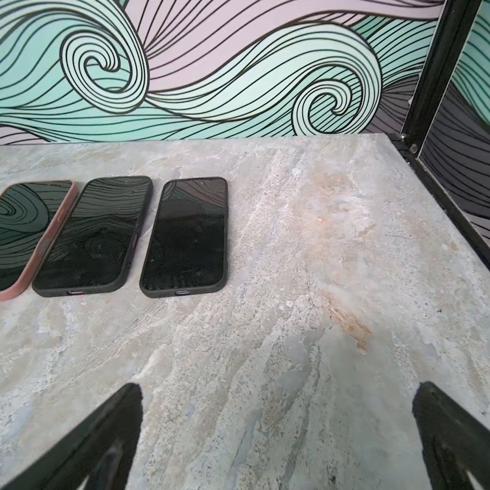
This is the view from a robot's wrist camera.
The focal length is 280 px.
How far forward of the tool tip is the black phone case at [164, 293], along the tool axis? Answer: approx. 12.9 cm
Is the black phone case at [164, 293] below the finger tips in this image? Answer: no
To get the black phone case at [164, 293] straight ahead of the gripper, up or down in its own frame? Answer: down
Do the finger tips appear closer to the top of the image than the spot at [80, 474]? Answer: yes
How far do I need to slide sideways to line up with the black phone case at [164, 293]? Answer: 9.1 cm to the left
